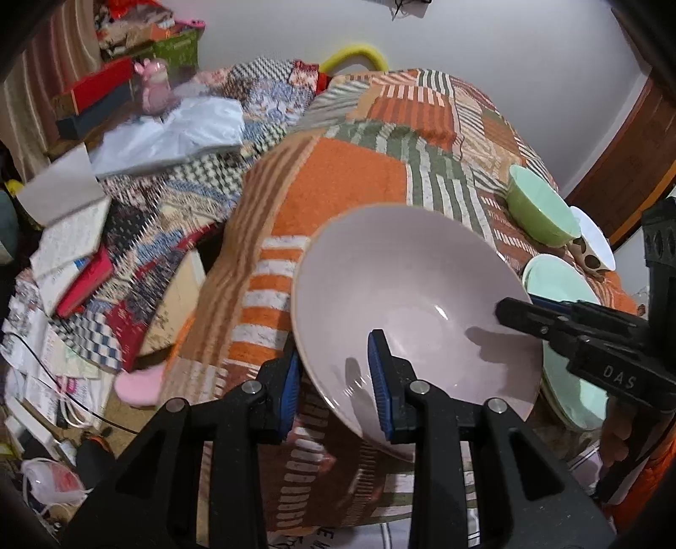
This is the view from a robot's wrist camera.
Relative to the camera, the mint green plate at (557, 283) sits at a depth of 21.1 centimetres.
Between the large pale pink bowl at (414, 295) and the green bowl at (536, 207), the one that lies farther from the camera is the green bowl.
From where the picture was taken, the white cloth at (177, 135) is about 43.3 centimetres away.
In the real scene, the green bowl at (536, 207) and the mint green plate at (557, 283) are separated by 9.5 centimetres, point to point.
Along the camera's viewing axis, the pink slipper at (139, 384) is 24.1 centimetres out.
In this image, the depth of the patchwork bedspread at (346, 177) is roughly 25.6 centimetres.
Between point (557, 298) and point (229, 383), the greater distance from the camera belongs to point (557, 298).
